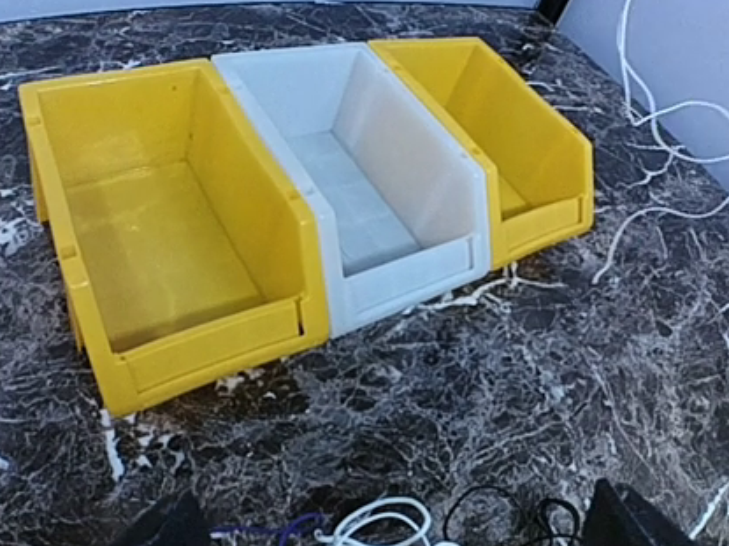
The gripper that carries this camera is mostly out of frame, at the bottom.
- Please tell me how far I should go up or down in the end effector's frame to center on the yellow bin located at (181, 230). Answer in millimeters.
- 70 millimeters down
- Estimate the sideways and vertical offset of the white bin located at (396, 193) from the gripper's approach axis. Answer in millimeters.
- 4 millimeters right, then 76 millimeters down
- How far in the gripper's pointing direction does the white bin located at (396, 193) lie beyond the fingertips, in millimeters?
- 325 millimeters
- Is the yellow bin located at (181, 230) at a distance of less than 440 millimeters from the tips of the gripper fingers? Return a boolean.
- true
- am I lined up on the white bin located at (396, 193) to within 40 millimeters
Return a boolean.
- false
